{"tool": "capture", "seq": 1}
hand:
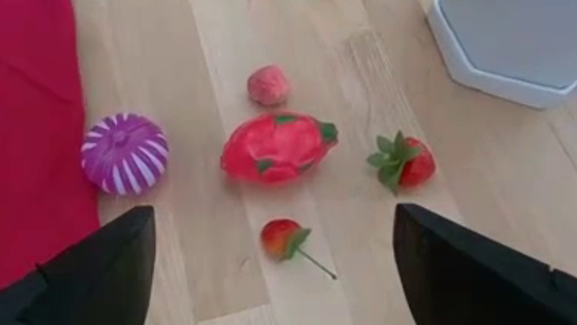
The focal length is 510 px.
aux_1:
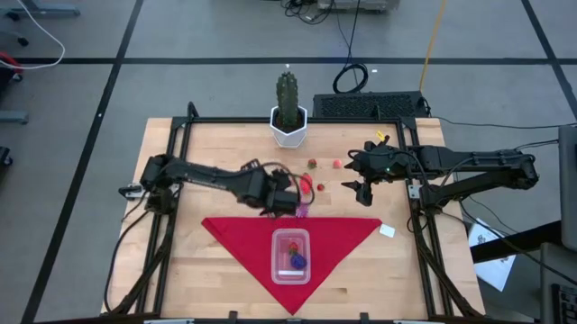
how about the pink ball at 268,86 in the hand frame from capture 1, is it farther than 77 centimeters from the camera No
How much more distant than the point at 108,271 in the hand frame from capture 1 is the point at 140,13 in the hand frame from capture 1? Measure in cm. 32.1
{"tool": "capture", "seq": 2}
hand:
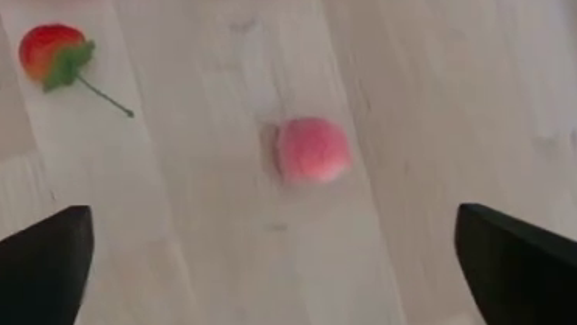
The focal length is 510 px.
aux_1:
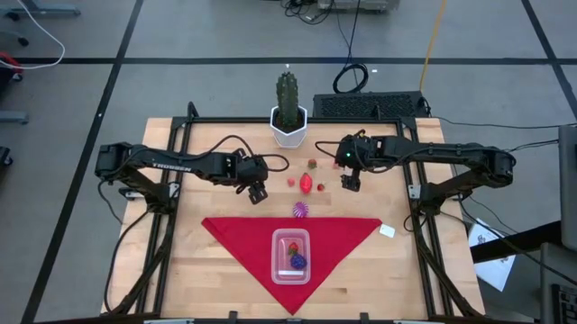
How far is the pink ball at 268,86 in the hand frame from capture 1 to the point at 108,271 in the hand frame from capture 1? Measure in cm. 29.4
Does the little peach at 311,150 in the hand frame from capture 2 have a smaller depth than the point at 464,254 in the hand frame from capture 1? No
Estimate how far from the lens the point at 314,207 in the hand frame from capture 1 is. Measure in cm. 34.6
